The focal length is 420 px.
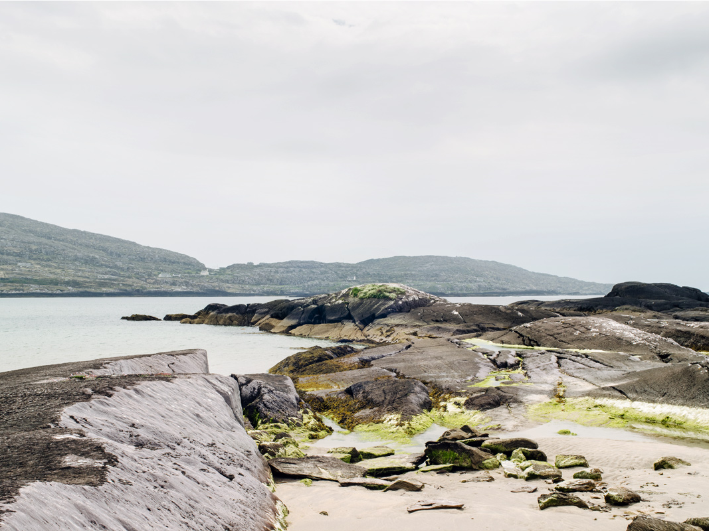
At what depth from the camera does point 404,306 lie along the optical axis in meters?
45.9

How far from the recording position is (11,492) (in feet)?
13.2

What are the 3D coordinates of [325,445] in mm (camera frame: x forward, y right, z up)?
(12716, -894, -5500)

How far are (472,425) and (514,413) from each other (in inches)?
72.5

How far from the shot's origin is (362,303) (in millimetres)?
48505

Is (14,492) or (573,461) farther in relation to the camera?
(573,461)

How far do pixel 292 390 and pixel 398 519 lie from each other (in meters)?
9.03

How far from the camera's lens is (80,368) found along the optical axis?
10.0 metres

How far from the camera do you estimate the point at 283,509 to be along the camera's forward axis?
23.9ft

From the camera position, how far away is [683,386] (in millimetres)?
14860

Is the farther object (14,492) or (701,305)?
(701,305)

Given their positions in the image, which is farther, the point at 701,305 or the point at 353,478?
the point at 701,305

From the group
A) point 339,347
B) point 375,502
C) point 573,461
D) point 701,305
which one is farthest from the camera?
point 701,305

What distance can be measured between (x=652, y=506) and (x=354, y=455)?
634cm

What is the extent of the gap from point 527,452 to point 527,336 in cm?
1960

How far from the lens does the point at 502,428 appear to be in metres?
13.7

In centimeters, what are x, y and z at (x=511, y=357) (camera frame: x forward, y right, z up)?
(2224, 828, -490)

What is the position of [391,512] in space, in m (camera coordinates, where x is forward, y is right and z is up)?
(7.32, 0.65, -4.32)

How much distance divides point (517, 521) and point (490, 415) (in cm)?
842

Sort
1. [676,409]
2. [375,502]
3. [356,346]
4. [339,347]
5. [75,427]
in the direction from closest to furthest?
[75,427], [375,502], [676,409], [339,347], [356,346]

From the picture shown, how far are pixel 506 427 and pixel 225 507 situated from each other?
10436 millimetres

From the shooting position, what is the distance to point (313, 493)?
8.34 m

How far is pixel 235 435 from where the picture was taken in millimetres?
8827
